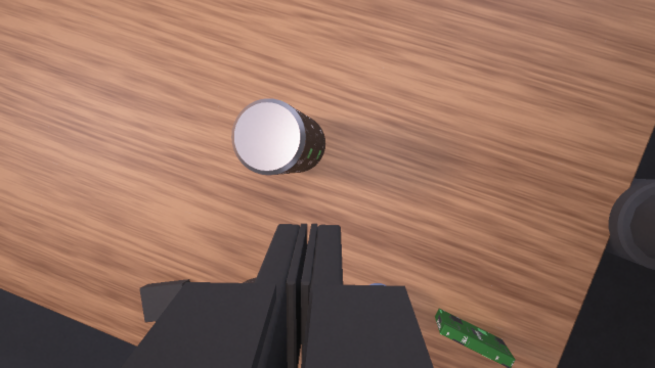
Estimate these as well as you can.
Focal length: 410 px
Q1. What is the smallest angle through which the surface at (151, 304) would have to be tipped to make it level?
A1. ~0°

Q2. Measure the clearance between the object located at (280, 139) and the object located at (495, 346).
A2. ~8 inches

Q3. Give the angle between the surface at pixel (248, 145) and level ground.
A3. ~0°

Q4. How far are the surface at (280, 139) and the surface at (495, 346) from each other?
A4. ~12 inches

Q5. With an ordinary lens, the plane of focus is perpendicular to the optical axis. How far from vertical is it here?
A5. ~81°

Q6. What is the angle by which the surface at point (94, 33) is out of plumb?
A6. ~90°

